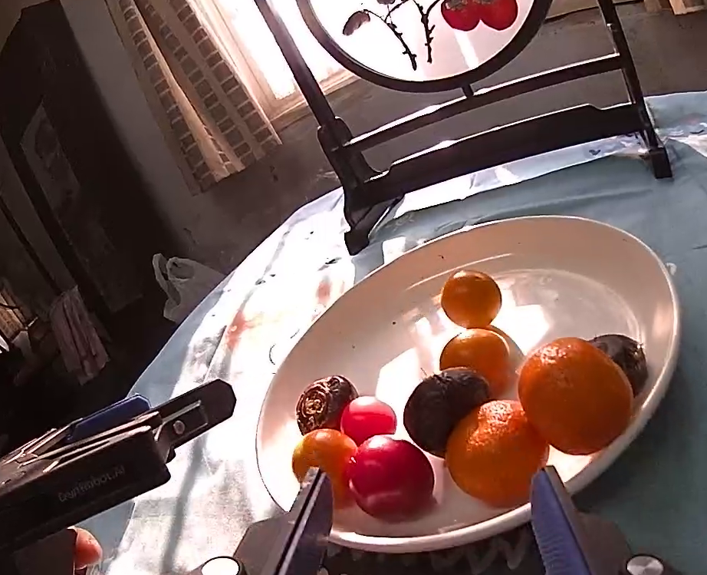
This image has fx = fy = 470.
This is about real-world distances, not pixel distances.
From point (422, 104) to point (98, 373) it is 69 inches.
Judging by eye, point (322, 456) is 9 inches from the camera.
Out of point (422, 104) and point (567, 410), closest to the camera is point (567, 410).
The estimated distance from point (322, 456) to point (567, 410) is 5 inches.
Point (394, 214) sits 24 inches from the camera.
